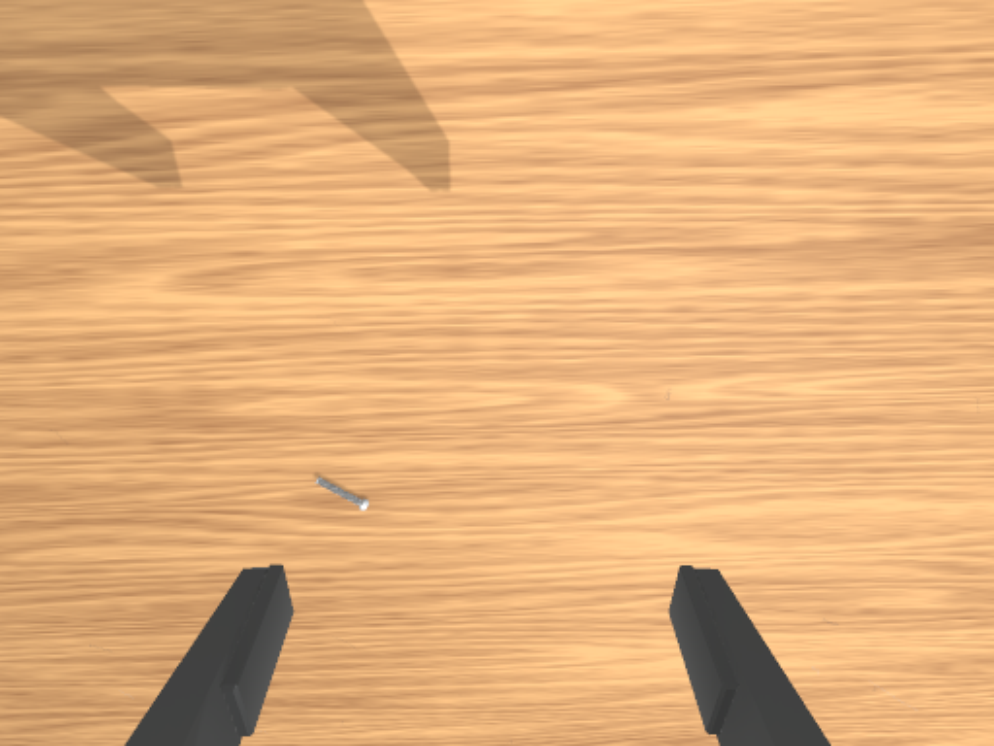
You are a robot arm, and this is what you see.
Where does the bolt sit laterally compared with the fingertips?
0.058 m left, approximately.
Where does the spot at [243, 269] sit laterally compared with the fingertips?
0.081 m left, approximately.
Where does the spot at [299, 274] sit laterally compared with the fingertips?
0.062 m left, approximately.
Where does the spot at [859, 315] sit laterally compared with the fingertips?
0.133 m right, approximately.
